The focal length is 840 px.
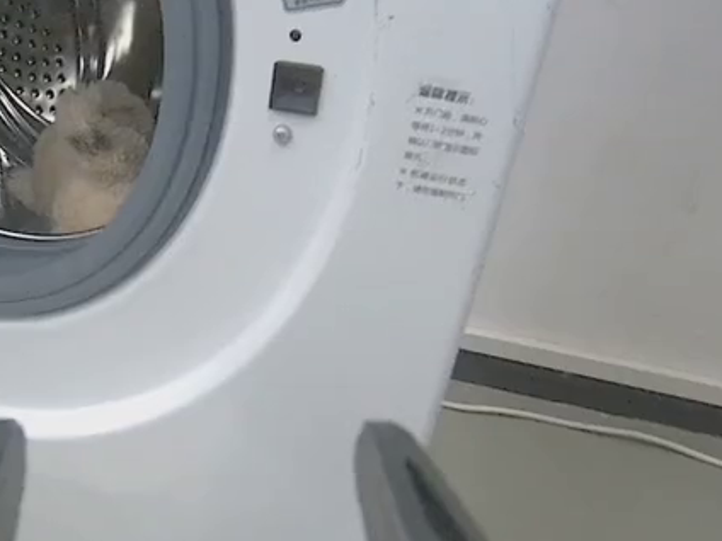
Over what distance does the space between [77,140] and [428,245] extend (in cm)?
30.1

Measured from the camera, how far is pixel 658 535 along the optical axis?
2.907 ft

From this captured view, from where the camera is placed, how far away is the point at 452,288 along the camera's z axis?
404 mm

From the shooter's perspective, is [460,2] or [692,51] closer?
[460,2]

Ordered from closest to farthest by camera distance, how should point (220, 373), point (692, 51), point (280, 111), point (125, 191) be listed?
point (280, 111) → point (220, 373) → point (125, 191) → point (692, 51)

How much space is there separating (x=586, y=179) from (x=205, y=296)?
58.7 centimetres

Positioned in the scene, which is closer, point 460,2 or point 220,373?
point 460,2

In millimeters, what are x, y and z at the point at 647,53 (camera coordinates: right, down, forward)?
(257, -196, 885)

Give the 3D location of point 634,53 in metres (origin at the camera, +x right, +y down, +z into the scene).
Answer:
(0.246, -0.197, 0.887)

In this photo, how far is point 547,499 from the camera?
909 millimetres

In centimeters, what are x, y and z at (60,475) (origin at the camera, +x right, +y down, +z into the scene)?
(-19.2, 13.1, 50.7)

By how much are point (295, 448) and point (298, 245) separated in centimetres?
11.7

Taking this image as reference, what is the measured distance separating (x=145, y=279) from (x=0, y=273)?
4.26 inches

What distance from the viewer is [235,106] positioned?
0.403 meters

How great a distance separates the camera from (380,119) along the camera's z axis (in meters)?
0.376

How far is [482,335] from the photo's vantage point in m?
1.031

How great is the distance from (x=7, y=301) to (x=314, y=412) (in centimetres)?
19.8

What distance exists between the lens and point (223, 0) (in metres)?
0.388

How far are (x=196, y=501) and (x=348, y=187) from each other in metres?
0.221

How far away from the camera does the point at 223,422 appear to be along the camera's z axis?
1.520ft

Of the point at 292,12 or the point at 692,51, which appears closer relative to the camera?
the point at 292,12

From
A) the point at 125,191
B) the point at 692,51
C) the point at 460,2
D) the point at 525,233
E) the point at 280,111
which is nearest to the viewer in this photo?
the point at 460,2

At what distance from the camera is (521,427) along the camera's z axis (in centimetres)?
101.1
